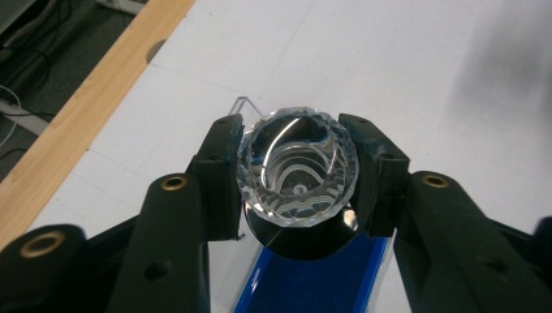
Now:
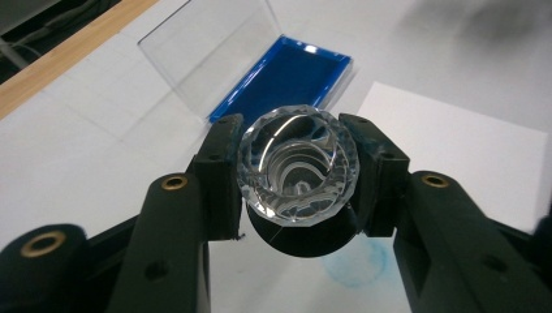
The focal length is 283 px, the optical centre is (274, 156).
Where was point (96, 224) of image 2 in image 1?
out of view
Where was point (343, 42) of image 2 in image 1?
hidden
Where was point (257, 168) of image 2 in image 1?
moved
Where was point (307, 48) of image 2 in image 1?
hidden
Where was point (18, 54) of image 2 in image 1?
out of view
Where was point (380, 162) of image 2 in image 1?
on the gripper
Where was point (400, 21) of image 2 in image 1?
[451, 106]
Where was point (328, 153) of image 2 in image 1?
moved
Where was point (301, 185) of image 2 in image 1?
moved
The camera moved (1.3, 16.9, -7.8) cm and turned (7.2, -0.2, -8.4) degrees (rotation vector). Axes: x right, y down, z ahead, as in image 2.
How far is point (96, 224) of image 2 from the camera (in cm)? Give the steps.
In image 1: out of view, so can't triangulate
Estimated depth ≈ 23.5 cm
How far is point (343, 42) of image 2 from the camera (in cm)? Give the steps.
In image 1: hidden, so can't triangulate
Estimated depth ≈ 31.9 cm
